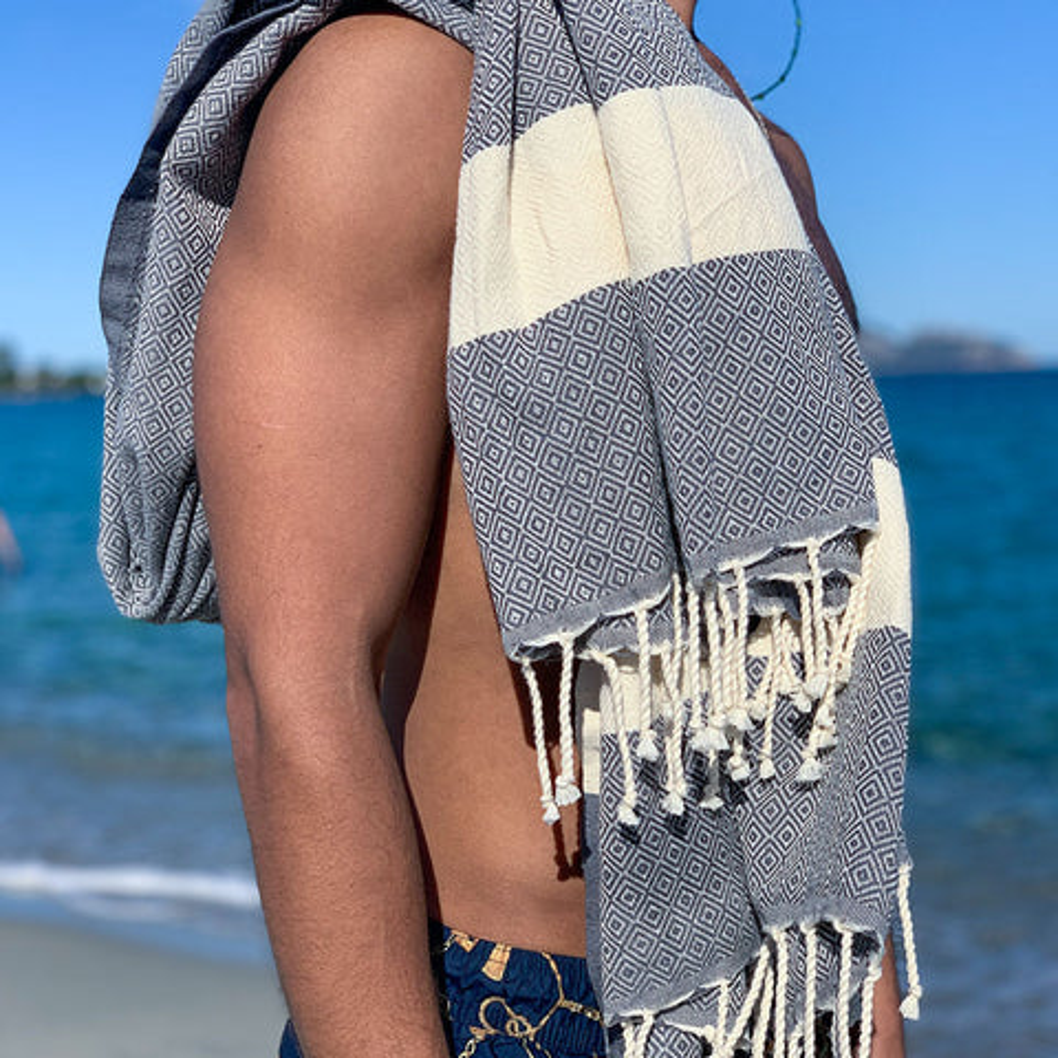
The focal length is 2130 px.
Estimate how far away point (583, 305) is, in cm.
121.0
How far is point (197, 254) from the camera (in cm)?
130.9
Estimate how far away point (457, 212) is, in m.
1.201
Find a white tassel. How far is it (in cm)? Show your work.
Position in the image: (675, 713)
Edges: (675, 576), (675, 814)
Span in the image = 814 - 576 = 238 px
True span ≈ 13.9 cm
Distance = focal length · true span / span in the image = 2130 · 13.9 / 238 = 124.4 cm
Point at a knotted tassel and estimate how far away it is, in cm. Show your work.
Position in the image: (622, 739)
Edges: (609, 655), (633, 825)
Span in the image = √((633 - 609)² + (825 - 655)²) = 172 px
True span ≈ 10.0 cm
Distance = focal length · true span / span in the image = 2130 · 10.0 / 172 = 123.8 cm
